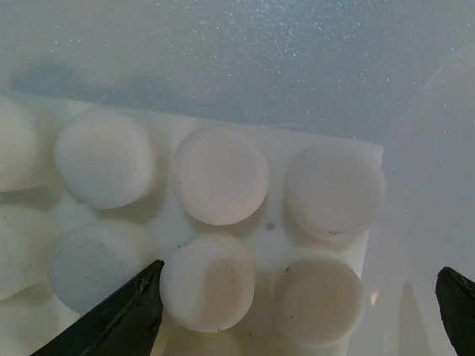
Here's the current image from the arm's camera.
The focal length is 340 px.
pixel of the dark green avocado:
No dark green avocado visible
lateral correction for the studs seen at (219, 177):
Left 0.021 m
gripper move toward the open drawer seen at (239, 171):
Not in view
